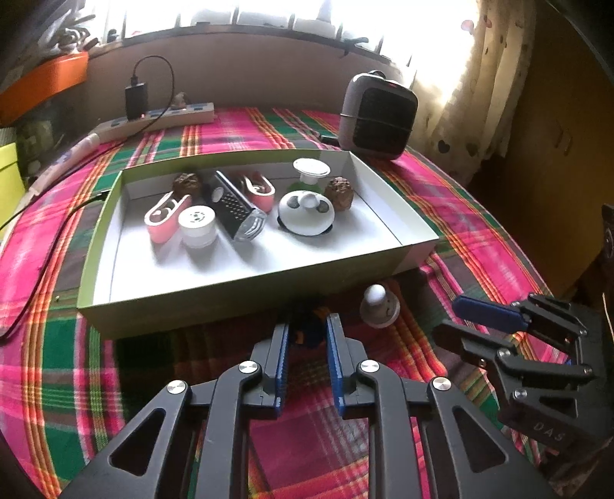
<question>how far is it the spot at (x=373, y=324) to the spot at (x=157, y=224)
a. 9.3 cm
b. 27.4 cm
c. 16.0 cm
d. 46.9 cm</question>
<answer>c. 16.0 cm</answer>
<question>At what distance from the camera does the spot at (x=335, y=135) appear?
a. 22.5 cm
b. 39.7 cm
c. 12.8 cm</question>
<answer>b. 39.7 cm</answer>
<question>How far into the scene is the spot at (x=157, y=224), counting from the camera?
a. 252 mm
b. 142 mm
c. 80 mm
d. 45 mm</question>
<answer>b. 142 mm</answer>
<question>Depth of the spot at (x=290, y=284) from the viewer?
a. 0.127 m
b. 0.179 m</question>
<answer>a. 0.127 m</answer>
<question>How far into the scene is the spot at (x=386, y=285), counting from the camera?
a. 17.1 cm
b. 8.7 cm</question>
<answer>a. 17.1 cm</answer>
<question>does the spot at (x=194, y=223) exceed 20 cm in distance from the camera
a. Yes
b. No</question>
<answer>b. No</answer>
